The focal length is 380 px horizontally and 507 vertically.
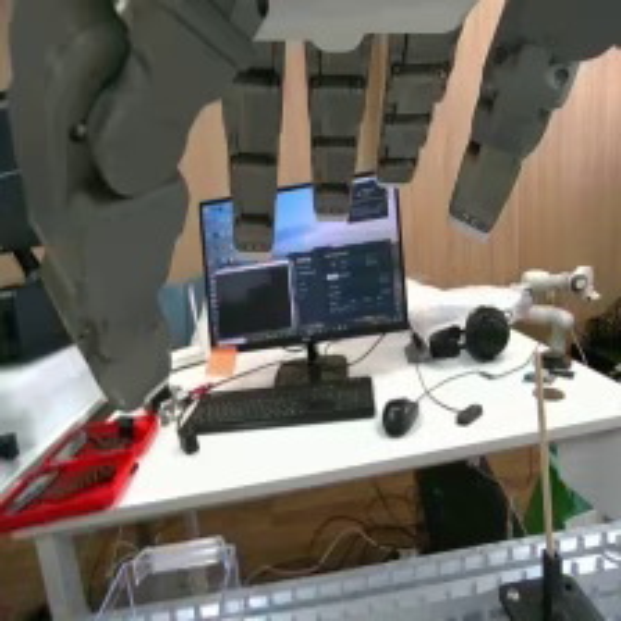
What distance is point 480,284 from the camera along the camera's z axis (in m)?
2.530

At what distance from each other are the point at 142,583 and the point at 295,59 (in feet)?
7.786

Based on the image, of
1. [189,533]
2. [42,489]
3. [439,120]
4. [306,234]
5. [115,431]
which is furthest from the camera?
[439,120]

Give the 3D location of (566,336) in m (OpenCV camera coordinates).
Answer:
(1.609, 0.133, 2.402)

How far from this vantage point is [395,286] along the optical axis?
0.985 metres

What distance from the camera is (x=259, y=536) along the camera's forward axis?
164.5 cm

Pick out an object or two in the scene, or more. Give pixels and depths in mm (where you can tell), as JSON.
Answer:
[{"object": "thin upright stick", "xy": [541, 450]}, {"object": "white desk", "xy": [298, 458], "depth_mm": 716}]

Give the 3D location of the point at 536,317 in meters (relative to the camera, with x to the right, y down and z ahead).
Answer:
(1.413, 0.039, 2.403)

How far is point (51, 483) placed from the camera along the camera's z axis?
71.1cm

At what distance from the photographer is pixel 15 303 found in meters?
0.945

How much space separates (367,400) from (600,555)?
0.507 metres

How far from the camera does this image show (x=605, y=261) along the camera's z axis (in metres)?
2.680

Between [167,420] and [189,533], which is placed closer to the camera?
[167,420]

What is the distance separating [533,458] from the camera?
1.867 meters

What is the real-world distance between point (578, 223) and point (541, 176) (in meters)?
0.378

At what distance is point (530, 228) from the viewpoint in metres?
2.588

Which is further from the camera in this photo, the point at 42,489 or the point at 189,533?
the point at 189,533

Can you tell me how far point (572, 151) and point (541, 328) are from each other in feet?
3.076
